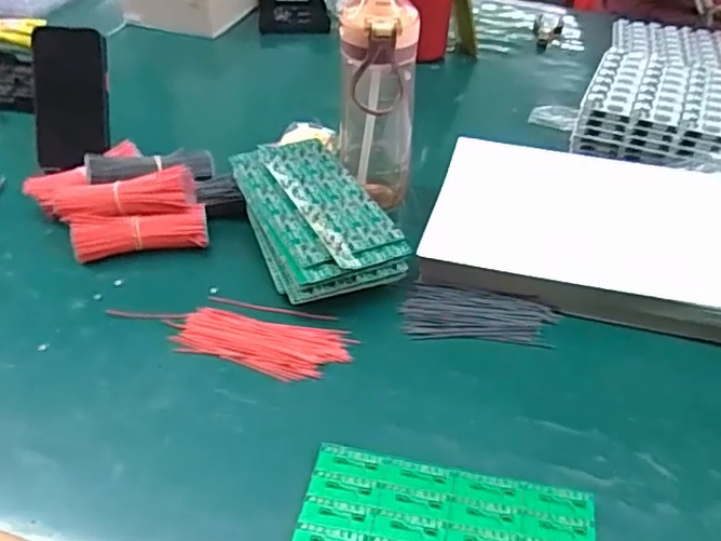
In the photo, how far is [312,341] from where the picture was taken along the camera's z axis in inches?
21.84

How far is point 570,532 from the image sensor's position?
0.414 meters

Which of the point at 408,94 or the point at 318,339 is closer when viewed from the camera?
the point at 318,339

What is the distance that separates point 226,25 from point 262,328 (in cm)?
66.1

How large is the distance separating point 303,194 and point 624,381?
1.092 ft

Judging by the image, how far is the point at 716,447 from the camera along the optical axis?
47.7 centimetres

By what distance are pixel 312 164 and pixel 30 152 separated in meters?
0.366

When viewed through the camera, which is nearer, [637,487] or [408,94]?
[637,487]

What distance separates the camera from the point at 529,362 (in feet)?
1.768

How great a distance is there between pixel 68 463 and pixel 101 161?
1.037 ft

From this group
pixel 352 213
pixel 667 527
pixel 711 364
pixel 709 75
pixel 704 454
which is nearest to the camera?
pixel 667 527

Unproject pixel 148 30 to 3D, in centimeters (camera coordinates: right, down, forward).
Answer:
(-32.7, -37.0, 106.9)

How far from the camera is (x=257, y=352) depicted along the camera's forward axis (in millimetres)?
542

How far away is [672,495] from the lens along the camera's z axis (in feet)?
1.458

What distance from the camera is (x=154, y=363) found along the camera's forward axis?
533mm

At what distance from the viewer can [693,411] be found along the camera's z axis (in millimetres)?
503

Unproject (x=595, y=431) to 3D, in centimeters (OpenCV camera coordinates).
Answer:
(17.9, 12.2, 48.5)

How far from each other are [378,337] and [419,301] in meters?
0.056

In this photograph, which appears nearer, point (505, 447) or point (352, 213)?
point (505, 447)

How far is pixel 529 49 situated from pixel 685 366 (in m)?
0.687

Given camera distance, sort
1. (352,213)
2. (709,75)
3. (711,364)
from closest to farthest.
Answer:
(711,364) < (352,213) < (709,75)

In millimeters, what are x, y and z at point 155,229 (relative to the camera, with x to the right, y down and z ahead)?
(-191, -38, 638)

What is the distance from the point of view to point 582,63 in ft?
3.373
